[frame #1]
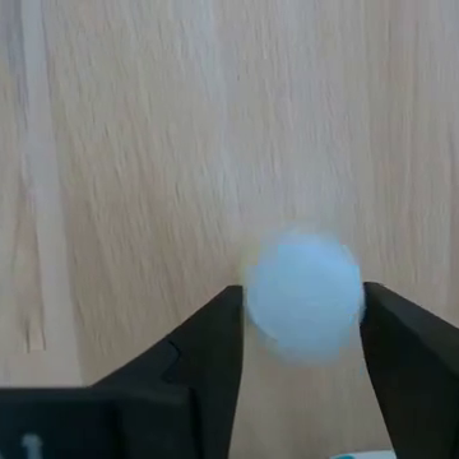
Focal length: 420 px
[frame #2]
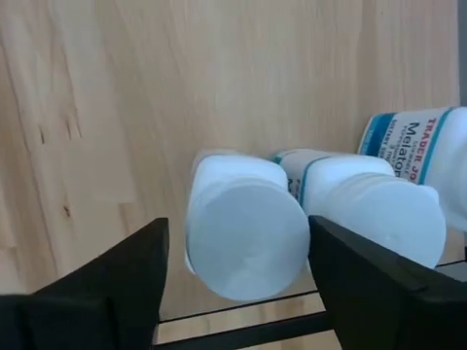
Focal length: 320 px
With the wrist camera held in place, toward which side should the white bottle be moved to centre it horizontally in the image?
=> left
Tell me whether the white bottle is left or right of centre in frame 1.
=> right
